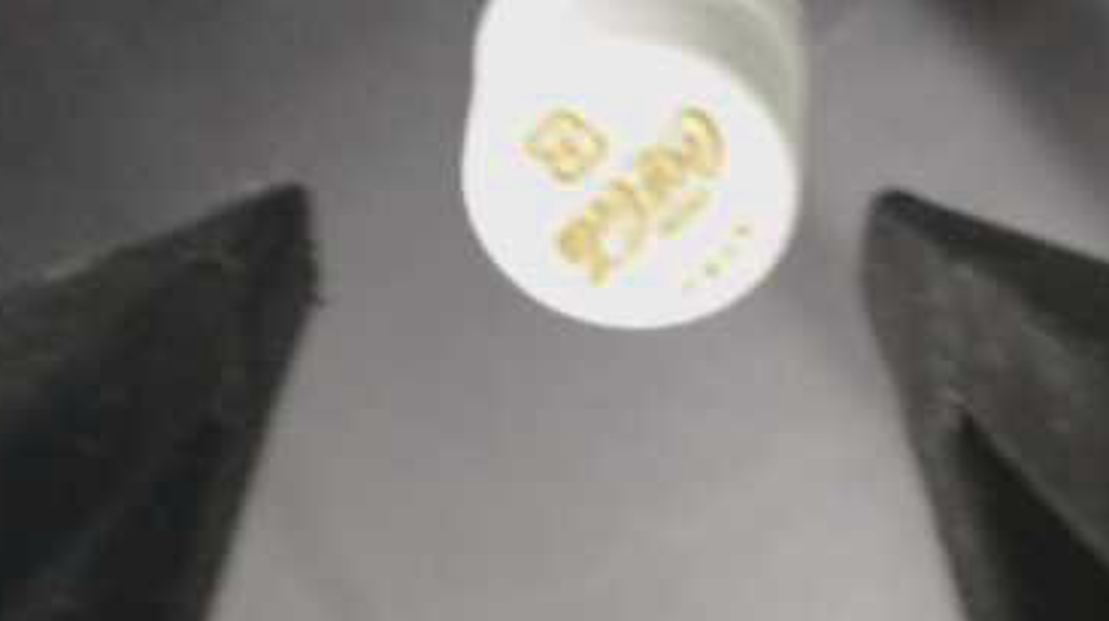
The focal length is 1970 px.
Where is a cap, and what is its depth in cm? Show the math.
Position in the image: (640, 43)
Edge pixels: (472, 112), (802, 128)
Size in the image = √((802 − 472)² + (128 − 112)²) = 330 px
Actual size ≈ 3.0 cm
Depth = focal length × actual size ÷ size in the image = 1970 × 3.0 ÷ 330 = 17.9 cm
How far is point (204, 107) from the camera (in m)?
0.423
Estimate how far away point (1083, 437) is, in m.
0.098
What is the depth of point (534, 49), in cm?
17.9
